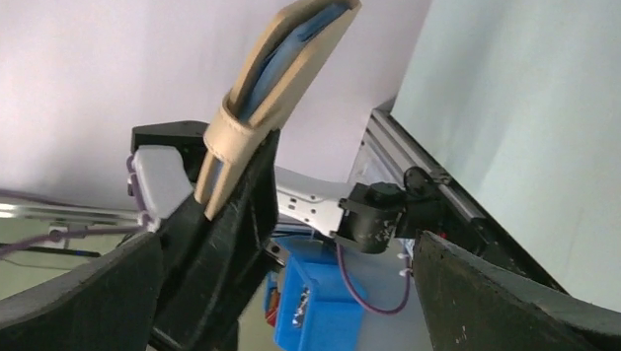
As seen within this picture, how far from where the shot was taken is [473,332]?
0.101 metres

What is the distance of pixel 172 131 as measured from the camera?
1.782 ft

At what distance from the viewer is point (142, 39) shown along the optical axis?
2.281ft

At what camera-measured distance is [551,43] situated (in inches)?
18.41

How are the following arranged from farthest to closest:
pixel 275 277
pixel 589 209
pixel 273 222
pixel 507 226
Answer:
pixel 275 277 → pixel 507 226 → pixel 589 209 → pixel 273 222

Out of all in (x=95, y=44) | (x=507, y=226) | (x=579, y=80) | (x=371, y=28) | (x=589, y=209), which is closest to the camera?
(x=589, y=209)

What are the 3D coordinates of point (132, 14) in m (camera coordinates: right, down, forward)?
(-0.286, -0.259, 0.672)

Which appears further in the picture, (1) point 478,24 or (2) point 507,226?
(1) point 478,24

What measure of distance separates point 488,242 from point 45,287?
0.505m

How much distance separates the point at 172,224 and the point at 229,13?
566mm

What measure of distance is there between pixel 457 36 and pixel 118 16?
52.3 centimetres

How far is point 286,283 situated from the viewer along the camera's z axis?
875 mm

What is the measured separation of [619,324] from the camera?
0.069 meters

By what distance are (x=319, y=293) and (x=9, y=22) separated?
2.192 feet

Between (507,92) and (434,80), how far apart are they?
0.164 metres

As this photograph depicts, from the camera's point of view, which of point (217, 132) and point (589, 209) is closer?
point (217, 132)

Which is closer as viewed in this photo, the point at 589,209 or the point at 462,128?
the point at 589,209

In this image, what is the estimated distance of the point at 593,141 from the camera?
40.7cm

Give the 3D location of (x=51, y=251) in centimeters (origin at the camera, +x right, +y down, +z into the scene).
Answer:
(-46.3, 13.7, 72.8)

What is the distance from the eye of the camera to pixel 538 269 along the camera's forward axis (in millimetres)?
449

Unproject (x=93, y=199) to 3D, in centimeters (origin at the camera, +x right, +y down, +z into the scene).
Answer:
(-43.7, 4.8, 82.8)

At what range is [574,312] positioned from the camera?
0.079 m

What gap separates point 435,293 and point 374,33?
71.8 cm
